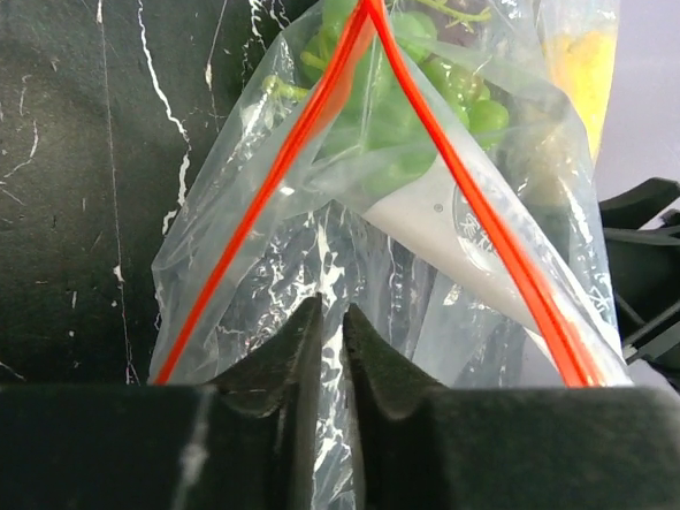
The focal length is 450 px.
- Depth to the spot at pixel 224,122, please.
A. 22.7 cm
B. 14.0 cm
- B
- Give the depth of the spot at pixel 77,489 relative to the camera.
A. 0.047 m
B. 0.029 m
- B
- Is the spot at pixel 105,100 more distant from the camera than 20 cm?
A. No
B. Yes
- A
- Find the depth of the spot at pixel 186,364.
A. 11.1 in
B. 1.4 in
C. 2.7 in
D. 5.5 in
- D
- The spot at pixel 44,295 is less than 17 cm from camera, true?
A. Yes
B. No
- A
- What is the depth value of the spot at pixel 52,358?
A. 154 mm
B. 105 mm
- B
